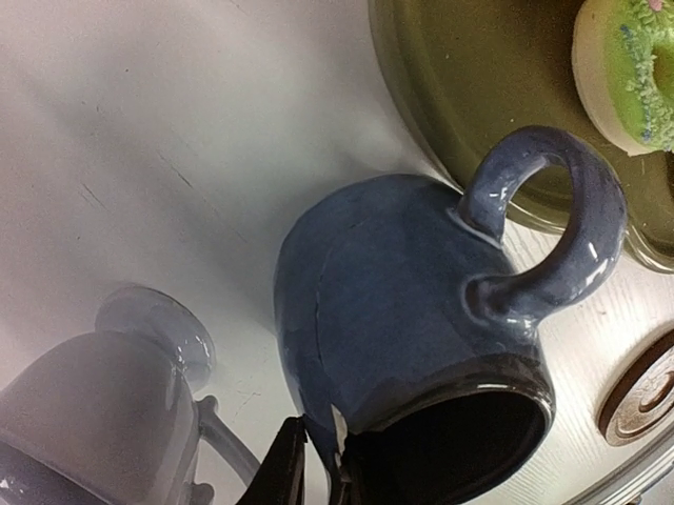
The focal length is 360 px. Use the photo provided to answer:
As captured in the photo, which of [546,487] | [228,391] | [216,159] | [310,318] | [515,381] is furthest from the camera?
[546,487]

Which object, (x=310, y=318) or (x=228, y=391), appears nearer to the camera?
(x=310, y=318)

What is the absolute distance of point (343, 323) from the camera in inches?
3.46

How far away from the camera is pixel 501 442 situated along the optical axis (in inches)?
3.25

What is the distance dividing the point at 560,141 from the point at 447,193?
51mm

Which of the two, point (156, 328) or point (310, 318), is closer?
point (310, 318)

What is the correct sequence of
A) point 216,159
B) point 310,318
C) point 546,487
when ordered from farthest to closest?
point 546,487 → point 216,159 → point 310,318

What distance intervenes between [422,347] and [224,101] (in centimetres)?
10.4

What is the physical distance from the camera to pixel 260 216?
135 millimetres

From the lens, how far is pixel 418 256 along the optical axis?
9.1cm

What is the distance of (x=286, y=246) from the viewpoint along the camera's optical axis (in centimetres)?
13.1

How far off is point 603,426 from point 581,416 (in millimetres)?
25

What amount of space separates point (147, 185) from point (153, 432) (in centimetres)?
9.2

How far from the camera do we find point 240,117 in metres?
0.120

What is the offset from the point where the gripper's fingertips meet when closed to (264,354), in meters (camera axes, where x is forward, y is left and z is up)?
(0.066, 0.029, 0.003)

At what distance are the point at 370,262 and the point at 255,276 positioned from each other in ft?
0.209

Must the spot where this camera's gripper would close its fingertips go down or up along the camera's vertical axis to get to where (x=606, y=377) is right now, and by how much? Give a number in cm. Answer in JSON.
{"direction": "down", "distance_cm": 3.2}

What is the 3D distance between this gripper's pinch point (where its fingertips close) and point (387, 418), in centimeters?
3.1

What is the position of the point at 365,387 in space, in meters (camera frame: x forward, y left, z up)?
(0.075, -0.009, -0.031)

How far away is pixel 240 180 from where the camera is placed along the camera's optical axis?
5.10 inches

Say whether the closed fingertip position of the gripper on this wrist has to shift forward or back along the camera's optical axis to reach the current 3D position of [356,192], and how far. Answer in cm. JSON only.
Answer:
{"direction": "forward", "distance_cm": 3.0}

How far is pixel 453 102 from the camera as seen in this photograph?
0.365ft

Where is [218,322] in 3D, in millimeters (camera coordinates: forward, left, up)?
(153, 49, -34)

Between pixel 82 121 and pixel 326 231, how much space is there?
11.2 cm

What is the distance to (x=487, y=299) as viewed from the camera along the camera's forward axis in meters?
0.076

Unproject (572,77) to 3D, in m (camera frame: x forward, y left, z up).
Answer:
(0.106, -0.095, 0.066)

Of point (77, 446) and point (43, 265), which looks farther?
point (43, 265)
